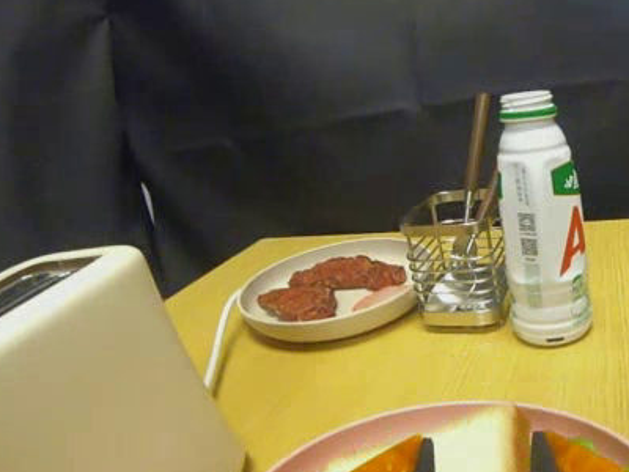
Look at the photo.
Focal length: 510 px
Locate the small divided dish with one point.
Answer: not in this picture
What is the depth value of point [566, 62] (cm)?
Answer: about 60.0 cm
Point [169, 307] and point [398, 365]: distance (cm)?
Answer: about 36.7 cm
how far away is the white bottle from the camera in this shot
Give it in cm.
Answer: about 33.0 cm
